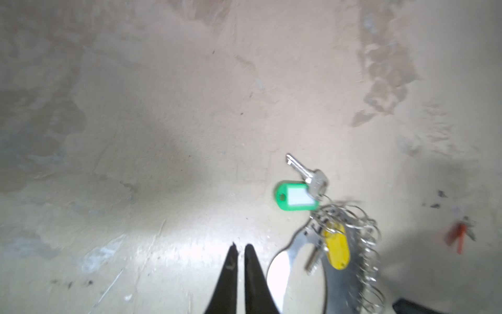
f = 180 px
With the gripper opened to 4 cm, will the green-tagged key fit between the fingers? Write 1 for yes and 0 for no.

1

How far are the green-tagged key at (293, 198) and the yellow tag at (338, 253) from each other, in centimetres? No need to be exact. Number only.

8

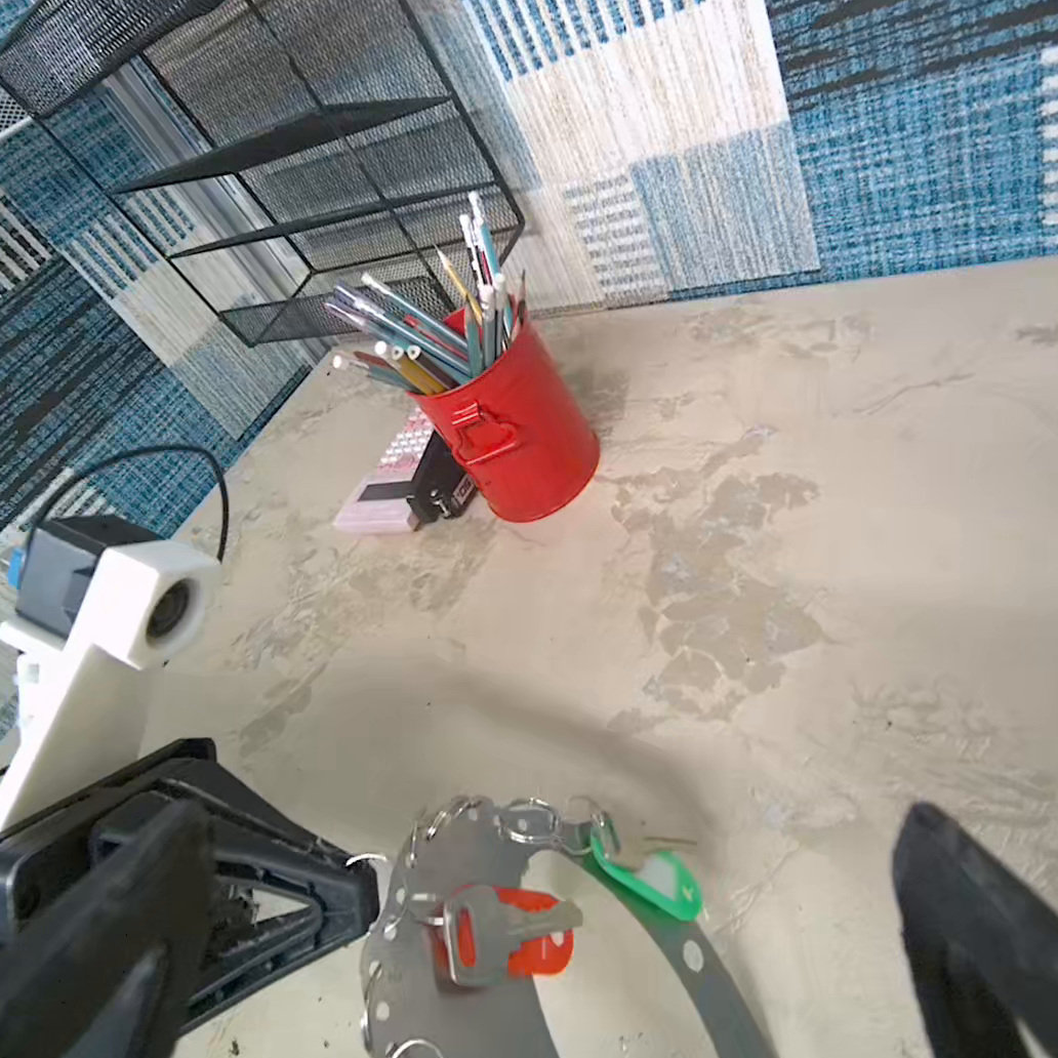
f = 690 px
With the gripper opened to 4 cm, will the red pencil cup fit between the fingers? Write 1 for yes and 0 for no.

0

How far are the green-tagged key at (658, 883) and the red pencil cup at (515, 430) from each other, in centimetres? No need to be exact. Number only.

24

